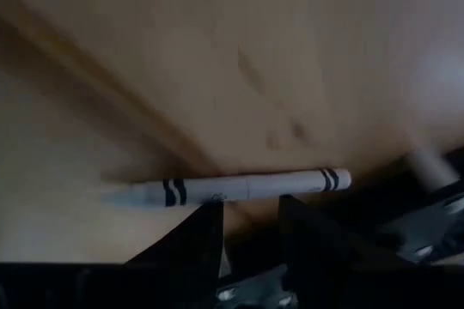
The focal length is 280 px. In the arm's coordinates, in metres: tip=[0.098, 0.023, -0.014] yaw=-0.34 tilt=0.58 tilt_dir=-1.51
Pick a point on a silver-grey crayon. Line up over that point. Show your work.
Silver-grey crayon: pixel (241, 186)
Spot straight below the gripper: (253, 199)
Error right in the image: about -0.006 m
Error up in the image: about 0.016 m
Image right, in the arm's axes = (cos(yaw), sin(yaw)) = (cos(-0.34), sin(-0.34)) = (0.943, -0.333)
Image up, in the arm's axes = (-sin(yaw), cos(yaw)) = (0.333, 0.943)
Move = error right * image right + error up * image up = -0.006 * (0.943, -0.333) + 0.016 * (0.333, 0.943) = (0.000, 0.017) m
Goal = tip + move = (0.098, 0.023) + (0.000, 0.017) = (0.098, 0.040) m
Length of the move = sqrt(0.000^2 + 0.017^2) = 0.017 m
Lined up before the move (within 0.02 m)? 0.017 < 0.02, so yes
